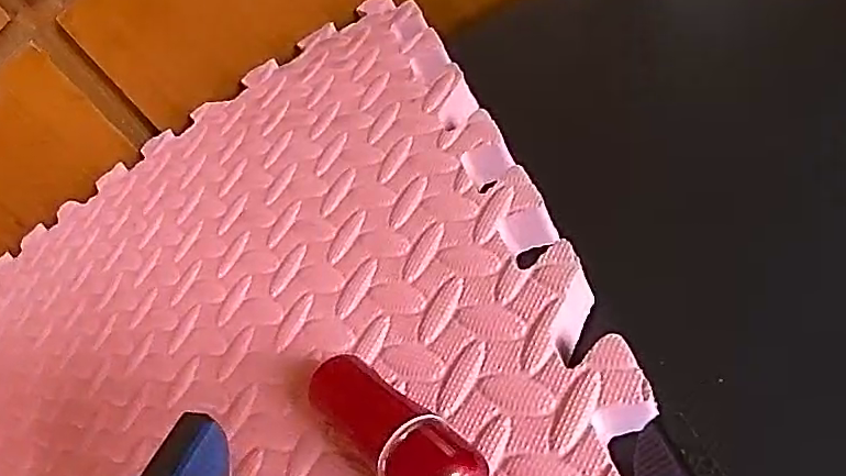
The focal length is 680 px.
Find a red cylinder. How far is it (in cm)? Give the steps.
Position in the image: (411, 449)
Opposite edges: (372, 464), (420, 406)
Span in pixels = √((420 − 372)² + (464 − 406)²) = 75 px
Real span ≈ 2.3 cm
Distance = focal length × real span ÷ span in pixels = 680 × 2.3 ÷ 75 = 20.9 cm
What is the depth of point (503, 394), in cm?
21.6
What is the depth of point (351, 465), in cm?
22.4
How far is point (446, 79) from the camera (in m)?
0.34
